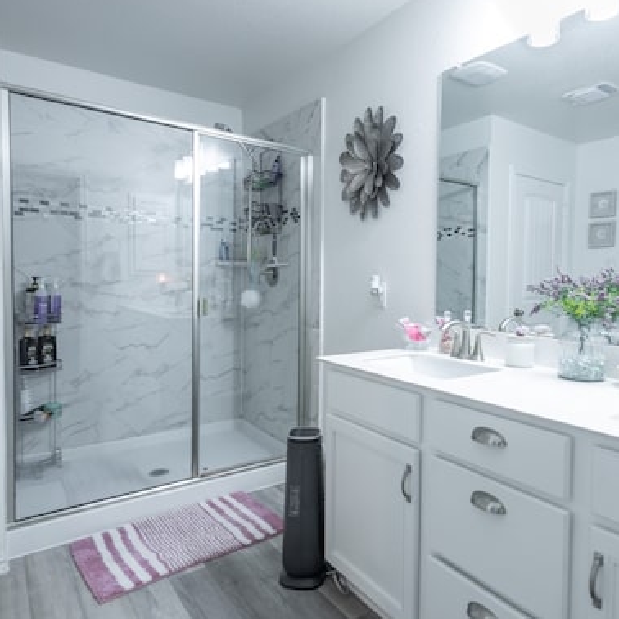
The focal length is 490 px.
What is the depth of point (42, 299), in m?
2.773
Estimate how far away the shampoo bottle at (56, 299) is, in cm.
283.2
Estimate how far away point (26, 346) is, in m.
2.738
